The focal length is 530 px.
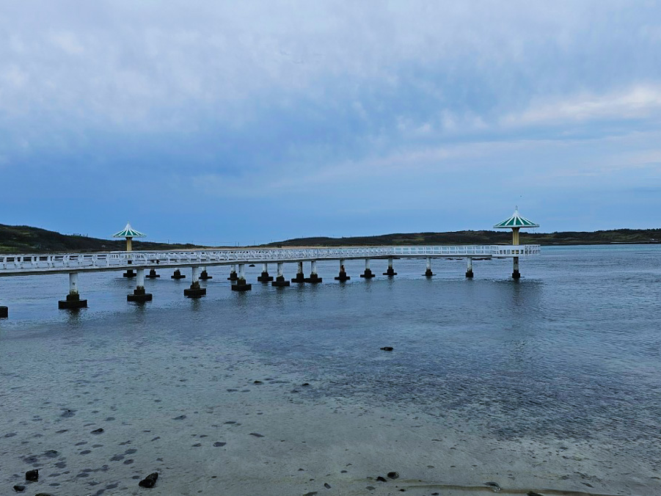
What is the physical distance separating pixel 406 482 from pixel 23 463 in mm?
6689

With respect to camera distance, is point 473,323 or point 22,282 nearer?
point 473,323

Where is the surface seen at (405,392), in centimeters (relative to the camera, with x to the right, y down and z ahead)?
(197, 383, 1388)

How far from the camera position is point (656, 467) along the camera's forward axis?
9.04m

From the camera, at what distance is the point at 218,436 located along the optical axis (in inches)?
418

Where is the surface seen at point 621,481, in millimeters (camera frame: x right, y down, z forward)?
(4655, 3738, 8448)

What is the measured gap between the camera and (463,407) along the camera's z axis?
1254 centimetres

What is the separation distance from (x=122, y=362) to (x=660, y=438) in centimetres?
1562

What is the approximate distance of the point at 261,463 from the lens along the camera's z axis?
30.4 feet

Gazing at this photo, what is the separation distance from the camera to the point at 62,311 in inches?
1315

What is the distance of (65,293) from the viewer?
48837 millimetres

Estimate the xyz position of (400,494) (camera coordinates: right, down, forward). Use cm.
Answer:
(106, 375, 799)

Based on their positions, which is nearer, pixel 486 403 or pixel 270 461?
pixel 270 461

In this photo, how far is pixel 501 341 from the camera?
71.7 feet

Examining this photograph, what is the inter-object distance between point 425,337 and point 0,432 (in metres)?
16.5

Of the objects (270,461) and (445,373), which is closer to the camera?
(270,461)

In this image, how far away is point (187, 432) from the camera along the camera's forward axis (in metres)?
10.8

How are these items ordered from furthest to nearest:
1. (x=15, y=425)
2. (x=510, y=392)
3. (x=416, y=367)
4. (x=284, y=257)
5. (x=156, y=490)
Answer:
(x=284, y=257)
(x=416, y=367)
(x=510, y=392)
(x=15, y=425)
(x=156, y=490)

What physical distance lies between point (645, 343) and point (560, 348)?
409cm

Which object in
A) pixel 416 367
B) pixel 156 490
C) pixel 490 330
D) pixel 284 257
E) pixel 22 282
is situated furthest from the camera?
pixel 22 282

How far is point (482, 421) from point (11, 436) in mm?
9814

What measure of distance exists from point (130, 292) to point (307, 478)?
43.9 metres

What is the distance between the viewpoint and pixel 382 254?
63560mm
